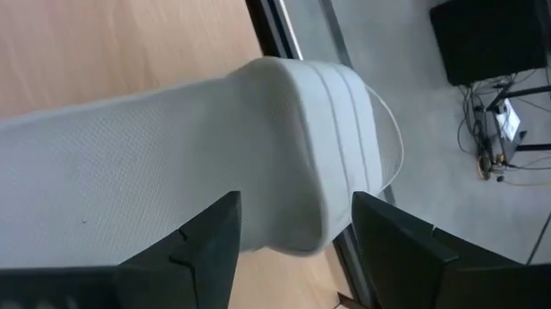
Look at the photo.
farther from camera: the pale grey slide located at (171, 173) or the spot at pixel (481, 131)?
The spot at pixel (481, 131)

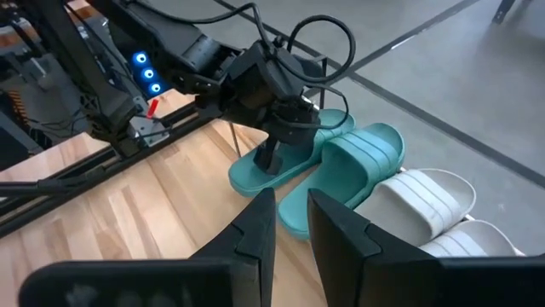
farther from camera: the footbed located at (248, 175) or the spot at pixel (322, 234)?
The footbed located at (248, 175)

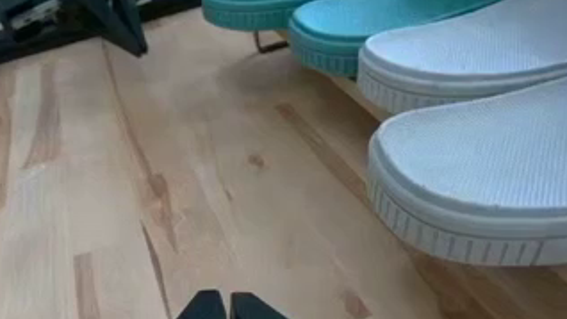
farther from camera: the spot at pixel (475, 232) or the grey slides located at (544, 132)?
The grey slides located at (544, 132)

